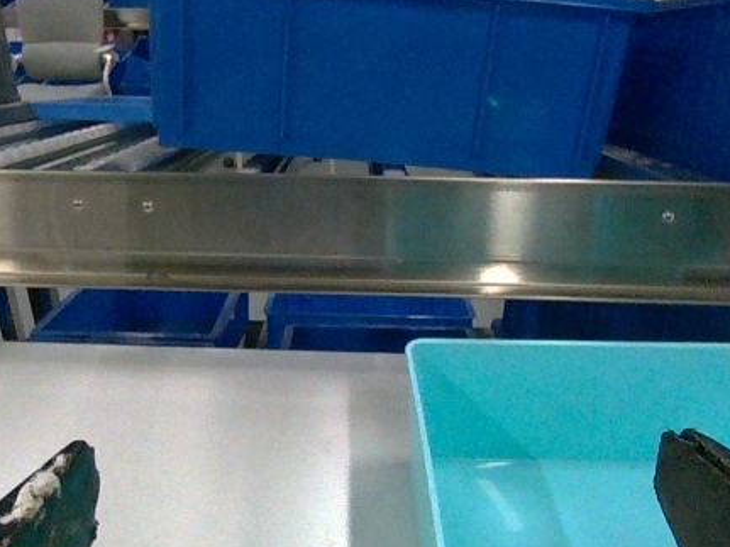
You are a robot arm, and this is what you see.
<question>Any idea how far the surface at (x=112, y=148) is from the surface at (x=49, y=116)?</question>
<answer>28.6 centimetres</answer>
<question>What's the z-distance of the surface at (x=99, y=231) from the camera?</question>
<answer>54.0 centimetres</answer>
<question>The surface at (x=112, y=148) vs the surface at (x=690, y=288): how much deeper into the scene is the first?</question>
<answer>43.3 centimetres</answer>
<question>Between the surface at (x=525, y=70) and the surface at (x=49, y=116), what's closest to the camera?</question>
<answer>the surface at (x=525, y=70)</answer>
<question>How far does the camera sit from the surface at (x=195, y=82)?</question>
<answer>64.9 centimetres</answer>
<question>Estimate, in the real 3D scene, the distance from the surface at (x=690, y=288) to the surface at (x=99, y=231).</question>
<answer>47.9 centimetres</answer>
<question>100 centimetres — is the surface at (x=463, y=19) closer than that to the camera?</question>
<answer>yep</answer>
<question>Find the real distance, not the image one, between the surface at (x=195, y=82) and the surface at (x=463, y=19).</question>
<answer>25.3 centimetres</answer>
